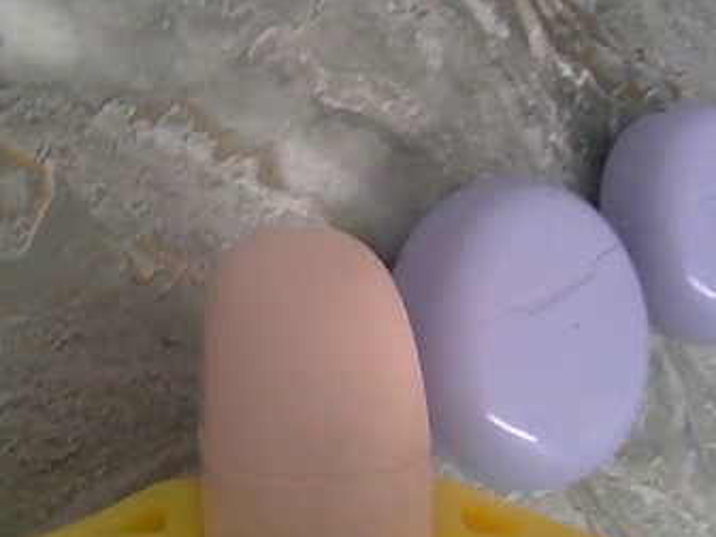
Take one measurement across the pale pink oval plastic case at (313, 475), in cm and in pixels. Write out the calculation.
Real size ≈ 1.9 cm
Opposite edges: (203, 475), (433, 475)
Apparent size = 433 - 203 = 230 px
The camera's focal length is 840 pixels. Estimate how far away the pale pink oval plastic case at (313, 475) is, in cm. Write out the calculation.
Distance = focal length * real size / apparent size = 840 * 1.9 / 230 = 6.9 cm
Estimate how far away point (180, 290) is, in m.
0.12
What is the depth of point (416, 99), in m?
0.15
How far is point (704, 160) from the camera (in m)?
0.16
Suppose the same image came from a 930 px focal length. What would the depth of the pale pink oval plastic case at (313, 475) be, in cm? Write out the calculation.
Distance = focal length * real size / apparent size = 930 * 1.9 / 230 = 7.7 cm
